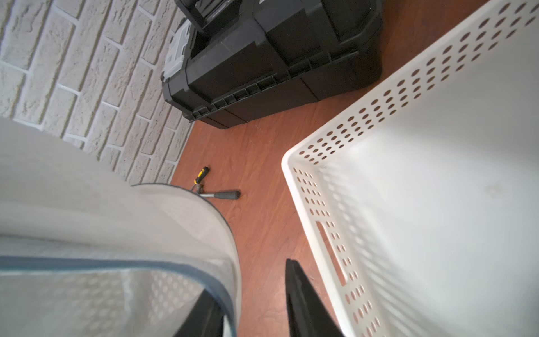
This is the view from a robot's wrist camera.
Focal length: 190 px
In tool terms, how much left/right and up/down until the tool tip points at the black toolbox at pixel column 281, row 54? 2.7 cm to the right and 9.9 cm up, then it's aligned.
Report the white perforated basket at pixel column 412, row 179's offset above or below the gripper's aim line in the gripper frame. For the arm to point straight at the white perforated basket at pixel column 412, row 179, its up/down shift in the end effector's frame is 3.0 cm down.
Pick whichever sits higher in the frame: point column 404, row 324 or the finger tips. In the frame, the finger tips appear higher than point column 404, row 324.
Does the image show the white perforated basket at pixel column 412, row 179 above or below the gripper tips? In the image, the white perforated basket at pixel column 412, row 179 is above the gripper tips.
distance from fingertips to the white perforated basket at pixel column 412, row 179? I estimate 23.3 cm.
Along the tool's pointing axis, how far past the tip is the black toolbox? It's 22.5 cm.
